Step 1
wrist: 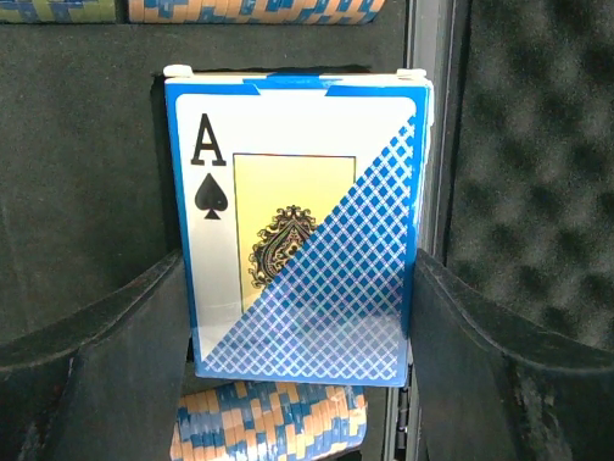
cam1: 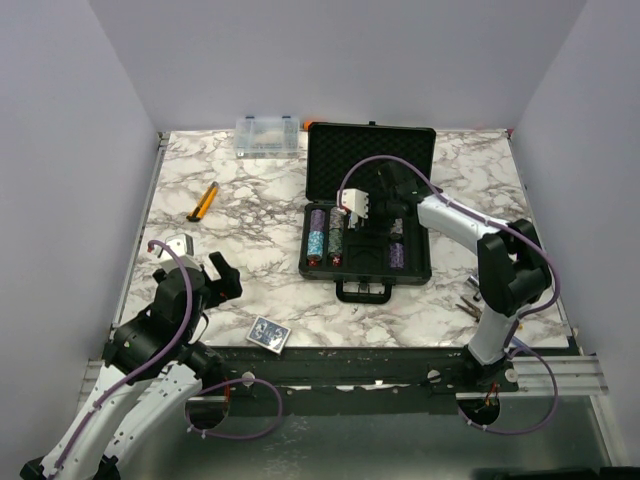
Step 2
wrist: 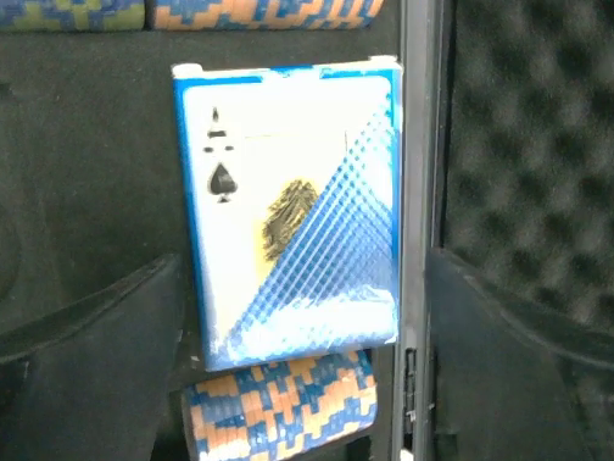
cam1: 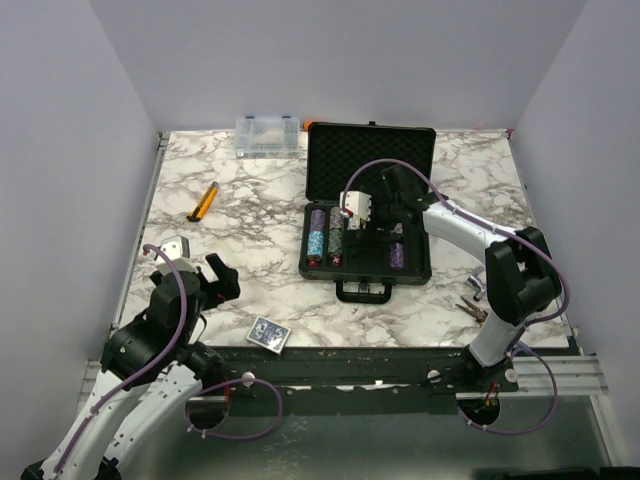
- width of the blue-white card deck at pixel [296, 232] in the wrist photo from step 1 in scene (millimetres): 62
